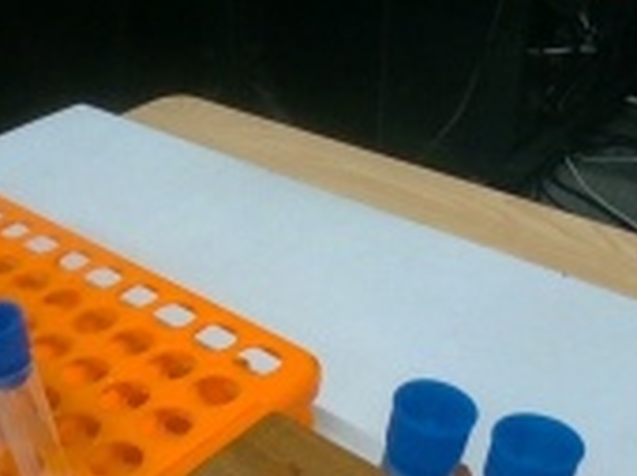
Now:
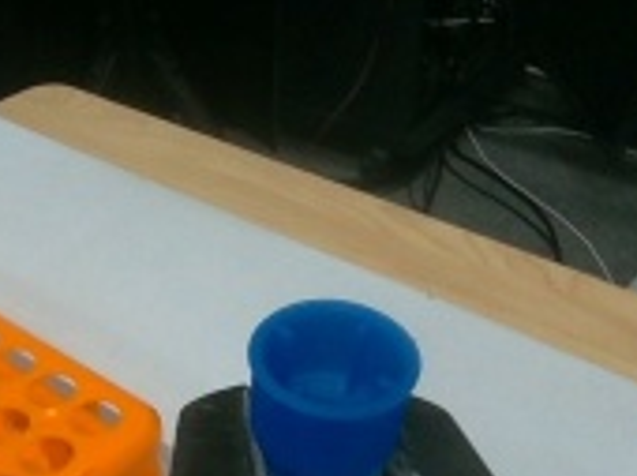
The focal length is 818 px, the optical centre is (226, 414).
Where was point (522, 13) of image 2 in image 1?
[625, 42]
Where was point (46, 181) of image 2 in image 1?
[181, 176]
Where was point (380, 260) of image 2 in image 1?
[508, 248]
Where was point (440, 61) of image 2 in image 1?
[540, 90]
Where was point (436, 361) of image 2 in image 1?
[576, 333]
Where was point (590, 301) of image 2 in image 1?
out of view
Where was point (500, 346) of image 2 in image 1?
out of view
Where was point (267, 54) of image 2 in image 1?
[367, 84]
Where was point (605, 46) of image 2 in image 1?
out of view
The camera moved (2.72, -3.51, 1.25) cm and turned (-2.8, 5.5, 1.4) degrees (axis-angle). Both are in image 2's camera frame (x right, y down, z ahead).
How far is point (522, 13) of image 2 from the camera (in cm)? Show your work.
Same point in image 1: (625, 42)
Lens distortion: small
Without the rotation = (625, 42) rotated by (2.8, -5.5, -1.4) degrees = (531, 0)
Parallax in y = 0 - 13 = -13 px
Pixels from centre = 0 - 414 = -414 px
Depth = (focal length · move down - pixels from centre · move ahead) / parallax = (818 · (-3.51) - (-414) · 1.25) / (-13) = (-2871.18 - (-517.5)) / (-13) = -2353.68 / (-13) = 181.1 cm
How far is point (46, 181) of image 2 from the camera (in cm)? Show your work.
Same point in image 1: (181, 176)
Lens distortion: small
Without the rotation = (181, 176) rotated by (2.8, -5.5, -1.4) degrees = (94, 131)
Parallax in y = 131 - 181 = -50 px
Pixels from centre = 131 - 414 = -283 px
Depth = (focal length · move down - pixels from centre · move ahead) / parallax = (818 · (-3.51) - (-283) · 1.25) / (-50) = (-2871.18 - (-353.75)) / (-50) = -2517.43 / (-50) = 50.3 cm
